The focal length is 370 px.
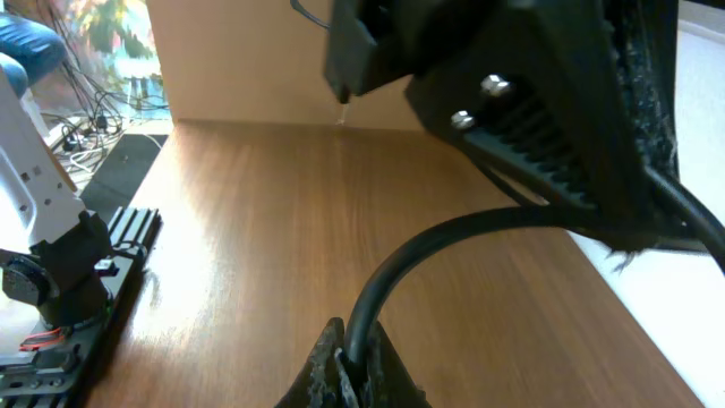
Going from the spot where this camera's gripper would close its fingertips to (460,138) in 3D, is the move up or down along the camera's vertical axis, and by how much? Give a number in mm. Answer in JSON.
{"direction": "up", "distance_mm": 56}

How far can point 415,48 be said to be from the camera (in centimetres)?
8.9

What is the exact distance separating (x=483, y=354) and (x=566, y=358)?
0.119 meters

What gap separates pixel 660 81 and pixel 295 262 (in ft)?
1.731

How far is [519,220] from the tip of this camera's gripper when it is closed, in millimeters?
56

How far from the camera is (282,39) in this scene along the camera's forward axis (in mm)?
797

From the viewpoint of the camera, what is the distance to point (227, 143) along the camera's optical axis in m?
0.818

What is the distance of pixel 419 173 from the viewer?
81.5 cm

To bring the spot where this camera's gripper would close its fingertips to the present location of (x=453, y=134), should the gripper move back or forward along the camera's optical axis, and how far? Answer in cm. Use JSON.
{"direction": "forward", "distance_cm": 2.7}

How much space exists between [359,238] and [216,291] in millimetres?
241

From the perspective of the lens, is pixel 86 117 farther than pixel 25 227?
Yes

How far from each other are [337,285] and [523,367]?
0.276 meters

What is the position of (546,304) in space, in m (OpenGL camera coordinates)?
(0.290, -0.156, -0.567)

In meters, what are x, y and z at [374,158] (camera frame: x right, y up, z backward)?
(0.034, 0.104, -0.844)

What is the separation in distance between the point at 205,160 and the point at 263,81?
23.5 centimetres

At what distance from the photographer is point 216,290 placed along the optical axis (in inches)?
20.31

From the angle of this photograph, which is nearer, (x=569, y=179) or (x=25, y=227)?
(x=569, y=179)

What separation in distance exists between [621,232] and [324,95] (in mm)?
850

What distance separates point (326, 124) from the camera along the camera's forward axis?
0.934m

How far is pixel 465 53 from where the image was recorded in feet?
0.311

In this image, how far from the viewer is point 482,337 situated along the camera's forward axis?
0.509 meters

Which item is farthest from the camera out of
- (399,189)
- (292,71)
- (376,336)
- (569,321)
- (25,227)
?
(292,71)

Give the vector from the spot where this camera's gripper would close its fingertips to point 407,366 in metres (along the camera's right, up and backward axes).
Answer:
(0.060, -0.170, -0.366)

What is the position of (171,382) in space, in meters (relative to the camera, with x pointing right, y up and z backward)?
(-0.213, -0.203, -0.413)

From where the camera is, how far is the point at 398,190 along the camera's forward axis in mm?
755

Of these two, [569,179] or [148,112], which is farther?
[148,112]

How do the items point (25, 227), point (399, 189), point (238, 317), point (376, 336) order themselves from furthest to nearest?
point (399, 189), point (238, 317), point (25, 227), point (376, 336)
